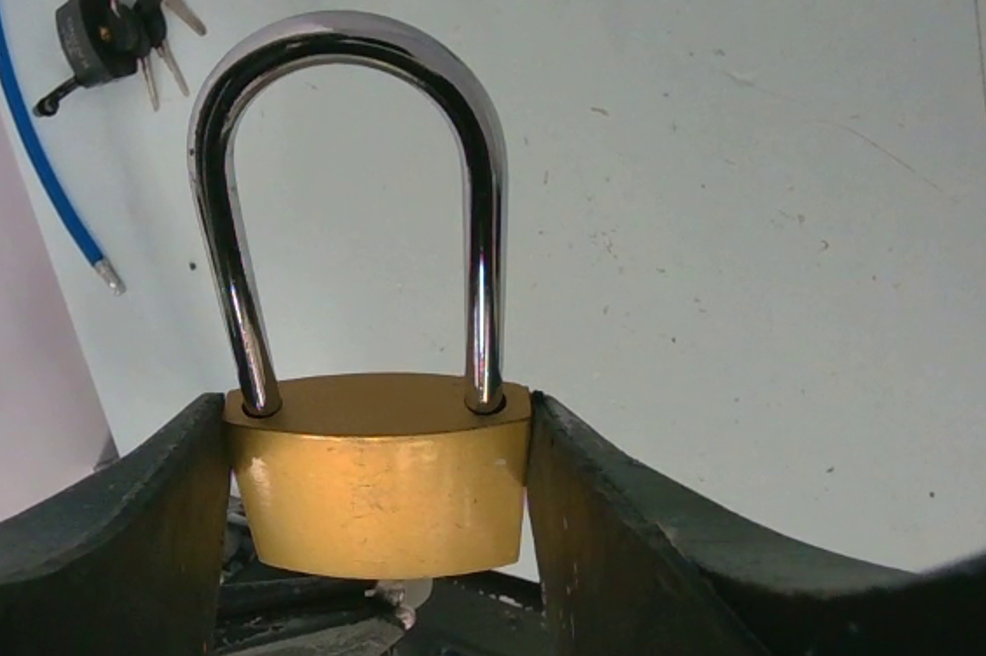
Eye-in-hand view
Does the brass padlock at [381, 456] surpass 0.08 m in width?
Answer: no
